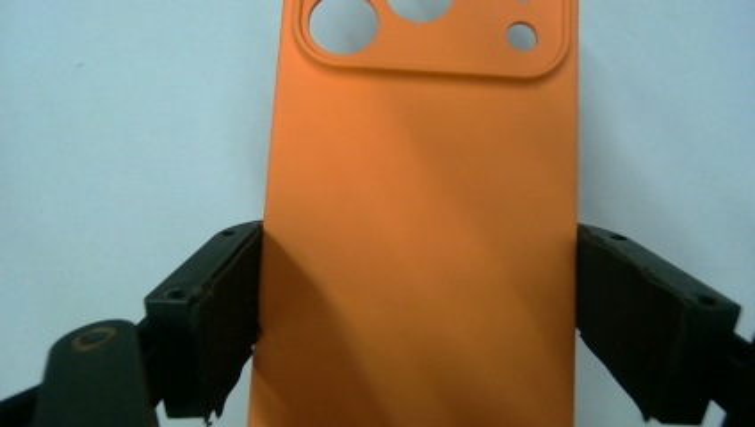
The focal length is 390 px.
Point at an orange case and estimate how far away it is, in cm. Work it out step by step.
Pixel: (417, 285)
Endpoints: (266, 213), (576, 213)
Span in pixels = 576 − 266 = 310 px
Real span ≈ 6.5 cm
Distance from the camera = focal length × real span / span in pixels = 390 × 6.5 / 310 = 8.2 cm
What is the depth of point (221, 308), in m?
0.064
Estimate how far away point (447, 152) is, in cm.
8.2
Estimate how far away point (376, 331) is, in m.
0.078
